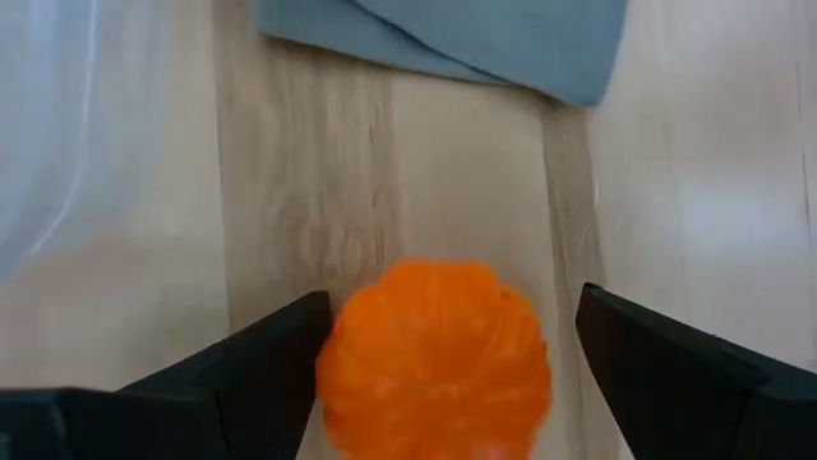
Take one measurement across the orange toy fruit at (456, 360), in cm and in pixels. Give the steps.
Real size ≈ 4.8 cm
Opposite edges: (318, 360), (547, 360)
Size in pixels = 547 - 318 = 229 px
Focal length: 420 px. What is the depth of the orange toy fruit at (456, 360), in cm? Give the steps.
Depth = focal length · real size / size in pixels = 420 · 4.8 / 229 = 8.8 cm
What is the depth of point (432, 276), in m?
0.089
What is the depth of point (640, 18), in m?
0.130
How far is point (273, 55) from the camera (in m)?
0.111
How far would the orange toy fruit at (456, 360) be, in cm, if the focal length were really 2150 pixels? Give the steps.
Depth = focal length · real size / size in pixels = 2150 · 4.8 / 229 = 45.1 cm
